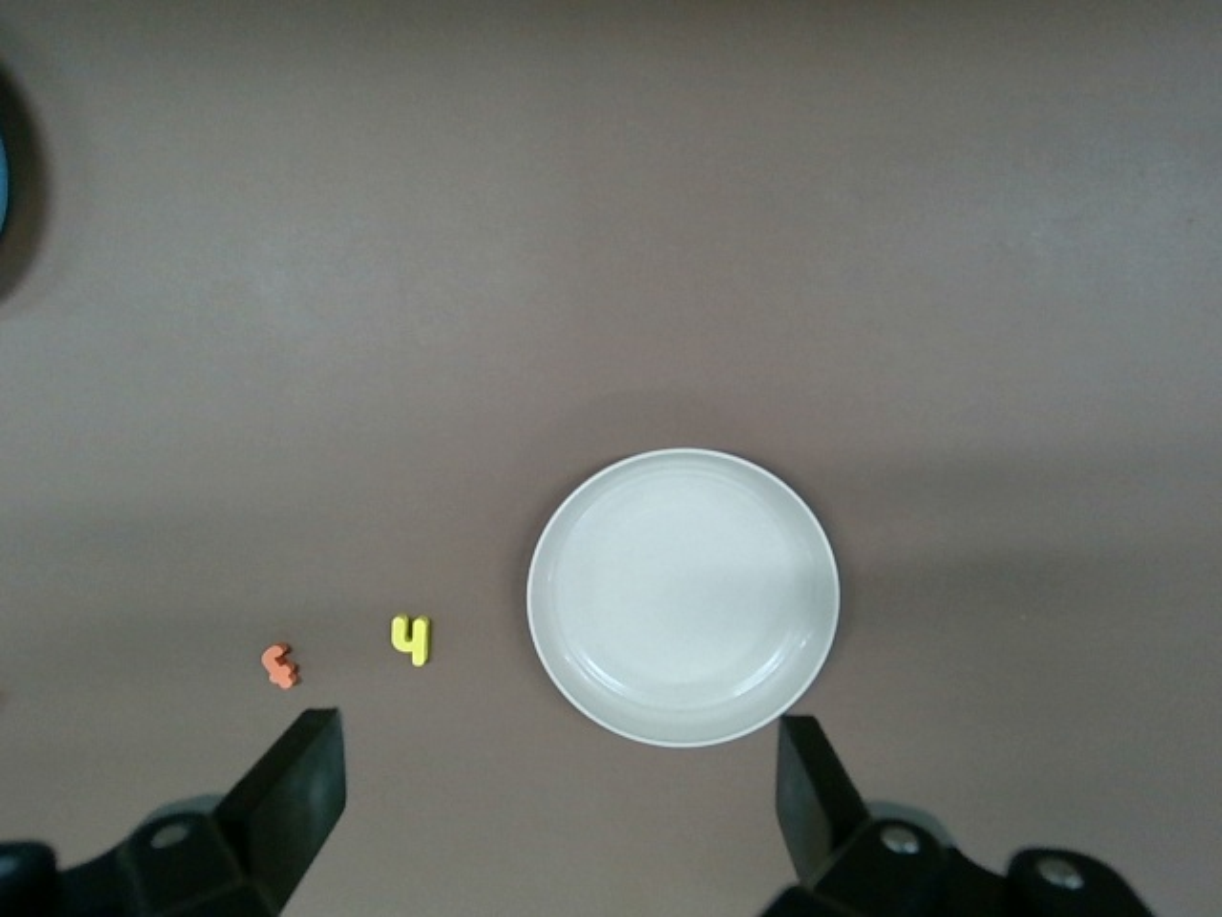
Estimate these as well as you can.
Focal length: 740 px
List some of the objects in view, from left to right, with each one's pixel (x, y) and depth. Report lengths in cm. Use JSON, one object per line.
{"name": "yellow number four", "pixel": [409, 637], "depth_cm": 50.7}
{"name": "white plate", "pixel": [676, 597], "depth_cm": 49.1}

